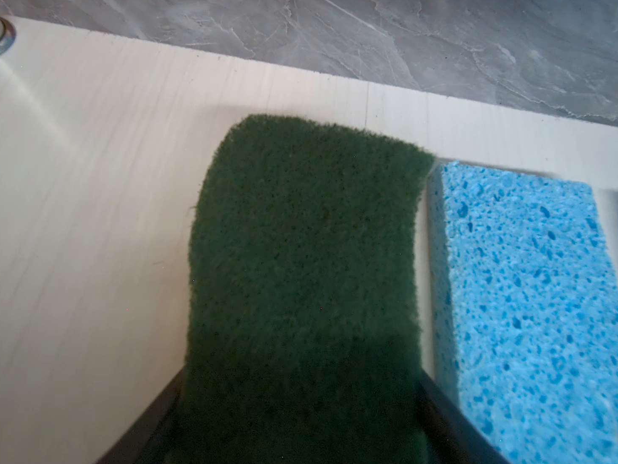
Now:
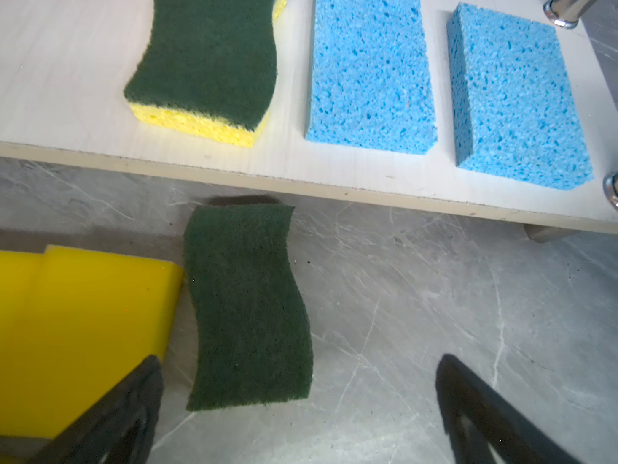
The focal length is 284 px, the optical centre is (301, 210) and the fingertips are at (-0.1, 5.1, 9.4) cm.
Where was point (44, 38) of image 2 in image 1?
[51, 297]
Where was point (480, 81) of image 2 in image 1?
out of view
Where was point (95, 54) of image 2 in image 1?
[117, 334]
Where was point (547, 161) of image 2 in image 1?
out of view
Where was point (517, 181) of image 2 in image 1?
out of view
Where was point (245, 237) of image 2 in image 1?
out of view
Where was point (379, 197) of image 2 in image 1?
out of view
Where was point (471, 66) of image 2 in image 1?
out of view
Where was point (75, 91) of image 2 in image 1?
[87, 405]
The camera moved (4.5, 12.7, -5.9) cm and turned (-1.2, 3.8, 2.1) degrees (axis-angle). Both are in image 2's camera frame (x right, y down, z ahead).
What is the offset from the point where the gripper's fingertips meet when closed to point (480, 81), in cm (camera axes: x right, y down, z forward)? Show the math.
Same point in image 1: out of view, so can't triangulate
Depth by eye ≈ 17.9 cm
Right of the camera ≈ 11.3 cm
Down from the camera ≈ -7.6 cm
From the fingertips = (right, down, depth) - fingertips = (11.3, -7.6, 17.9) - (-0.1, 5.1, 9.4) = (11.4, -12.7, 8.5) cm
Between the fingers? no
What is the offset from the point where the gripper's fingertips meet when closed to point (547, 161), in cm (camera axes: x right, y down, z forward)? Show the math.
Same point in image 1: out of view, so can't triangulate
Depth by eye ≈ 16.6 cm
Right of the camera ≈ 14.4 cm
Down from the camera ≈ -2.7 cm
From the fingertips = (right, down, depth) - fingertips = (14.4, -2.7, 16.6) - (-0.1, 5.1, 9.4) = (14.5, -7.8, 7.2) cm
Between the fingers? no
